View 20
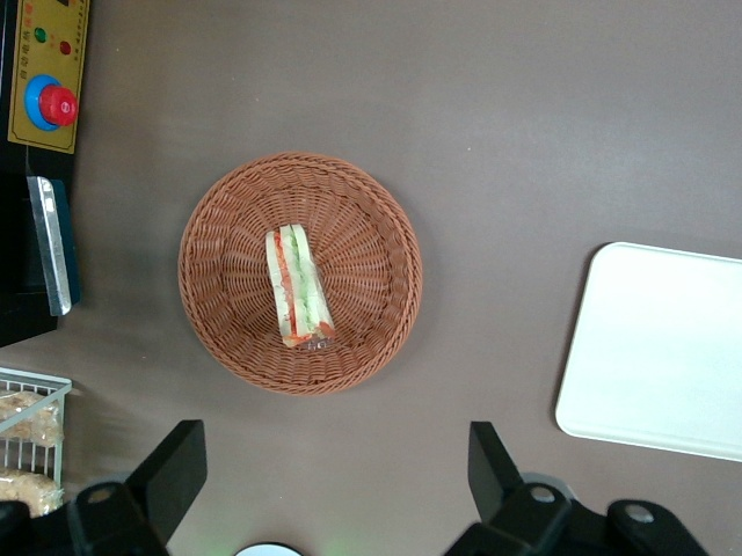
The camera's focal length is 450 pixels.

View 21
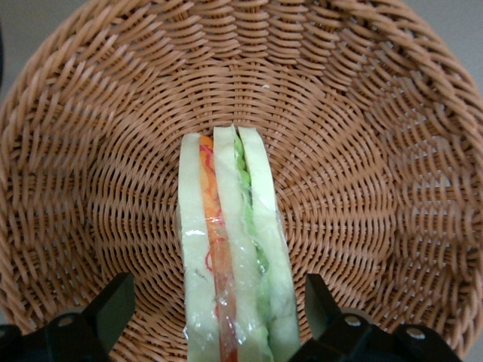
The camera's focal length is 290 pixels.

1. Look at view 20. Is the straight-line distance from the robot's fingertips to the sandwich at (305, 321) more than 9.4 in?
yes
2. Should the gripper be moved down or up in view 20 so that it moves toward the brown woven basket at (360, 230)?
up
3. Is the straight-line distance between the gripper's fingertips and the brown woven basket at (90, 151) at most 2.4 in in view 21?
no
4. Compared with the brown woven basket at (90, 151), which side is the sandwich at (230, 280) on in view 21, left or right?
right
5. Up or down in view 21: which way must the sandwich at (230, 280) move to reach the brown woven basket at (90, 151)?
up
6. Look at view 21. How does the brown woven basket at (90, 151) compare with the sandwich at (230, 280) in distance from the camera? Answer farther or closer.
farther
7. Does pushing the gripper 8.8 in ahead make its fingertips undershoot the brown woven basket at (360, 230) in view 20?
yes
